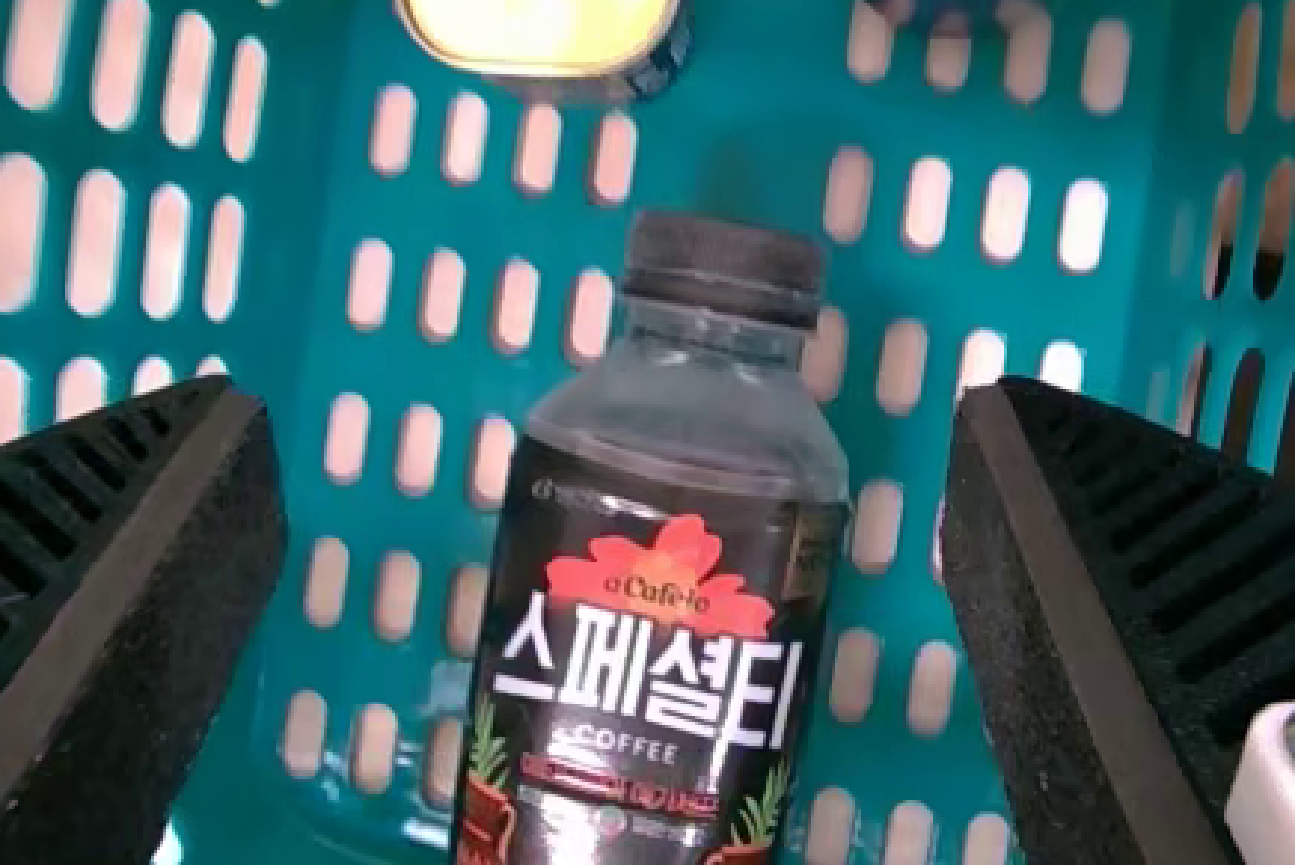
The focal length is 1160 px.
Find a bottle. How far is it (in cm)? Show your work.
Location: (672, 524)
Opposite edges: (489, 609), (813, 671)
Apparent size = √((813 − 489)² + (671 − 609)²) = 330 px
Actual size ≈ 6.0 cm
Depth = focal length × actual size / apparent size = 1160 × 6.0 / 330 = 21.1 cm
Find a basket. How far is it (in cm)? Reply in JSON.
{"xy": [105, 132], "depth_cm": 20.7}
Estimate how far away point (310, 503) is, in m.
0.278
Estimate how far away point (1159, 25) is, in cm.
26.3
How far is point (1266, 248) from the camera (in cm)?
21.5
